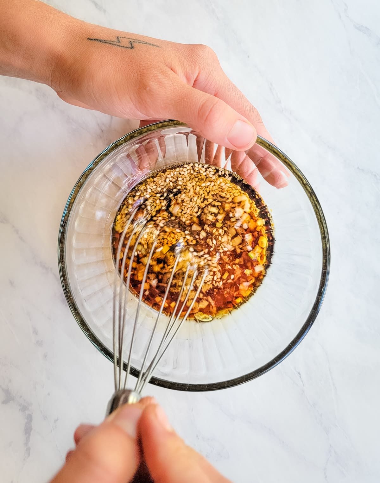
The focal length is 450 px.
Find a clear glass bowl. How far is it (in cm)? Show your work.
Location: (228, 333)
Endpoints: (72, 194), (308, 327)
Size in pixels = √((308 - 72)² + (327 - 194)²) = 271 px
True size ≈ 18.2 cm
Distance = focal length × true size / size in pixels = 450 × 18.2 / 271 = 30.2 cm
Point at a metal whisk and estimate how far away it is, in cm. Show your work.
Location: (122, 307)
Endpoints: (132, 403), (142, 200)
Size in pixels = √((142 - 132)² + (403 - 200)²) = 203 px
True size ≈ 13.0 cm
Distance = focal length × true size / size in pixels = 450 × 13.0 / 203 = 28.8 cm
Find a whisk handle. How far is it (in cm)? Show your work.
Location: (122, 399)
Endpoints: (107, 407), (138, 392)
Size in pixels = √((138 - 107)² + (407 - 392)²) = 34 px
True size ≈ 1.6 cm
Distance = focal length × true size / size in pixels = 450 × 1.6 / 34 = 21.2 cm
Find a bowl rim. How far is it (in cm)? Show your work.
Location: (212, 384)
Endpoints: (62, 224), (321, 303)
Size in pixels = √((321 - 62)² + (303 - 224)²) = 271 px
True size ≈ 17.0 cm
Distance = focal length × true size / size in pixels = 450 × 17.0 / 271 = 28.2 cm
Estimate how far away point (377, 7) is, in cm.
34.8
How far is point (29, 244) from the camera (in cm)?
33.0
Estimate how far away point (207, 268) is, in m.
0.309
